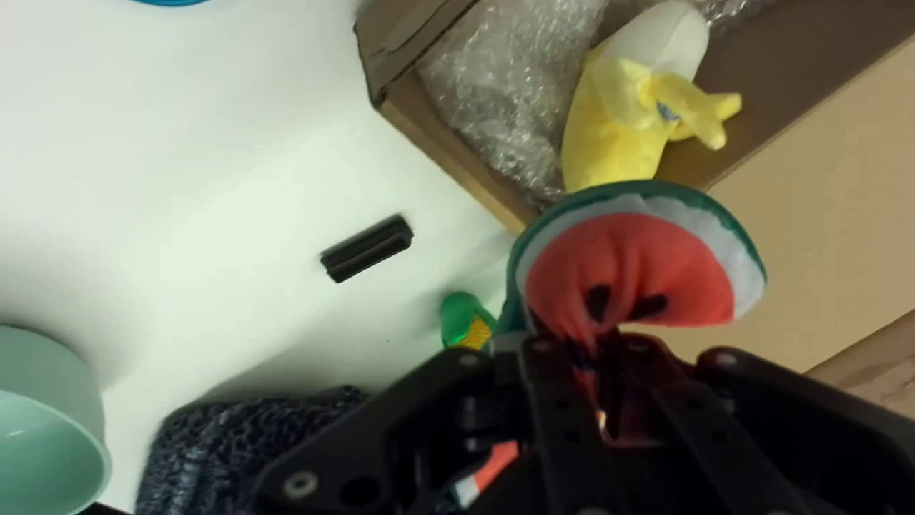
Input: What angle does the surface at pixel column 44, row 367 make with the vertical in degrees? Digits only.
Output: 22
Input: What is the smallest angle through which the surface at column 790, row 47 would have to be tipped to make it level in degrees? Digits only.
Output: 87
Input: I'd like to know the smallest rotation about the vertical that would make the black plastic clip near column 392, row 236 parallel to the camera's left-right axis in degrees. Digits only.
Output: 24
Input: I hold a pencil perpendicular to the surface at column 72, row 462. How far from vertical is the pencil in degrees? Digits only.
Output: 63
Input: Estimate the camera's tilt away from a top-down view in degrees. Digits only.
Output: 40
